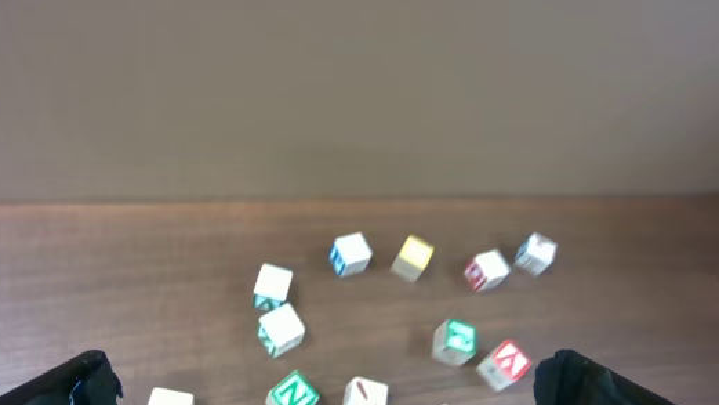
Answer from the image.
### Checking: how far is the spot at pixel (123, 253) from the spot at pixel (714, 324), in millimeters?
674

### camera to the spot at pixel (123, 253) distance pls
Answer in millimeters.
414

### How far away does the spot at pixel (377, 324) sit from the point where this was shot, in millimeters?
437

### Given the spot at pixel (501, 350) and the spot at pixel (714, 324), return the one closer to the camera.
spot at pixel (501, 350)

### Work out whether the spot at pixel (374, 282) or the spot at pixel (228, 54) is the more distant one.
spot at pixel (374, 282)

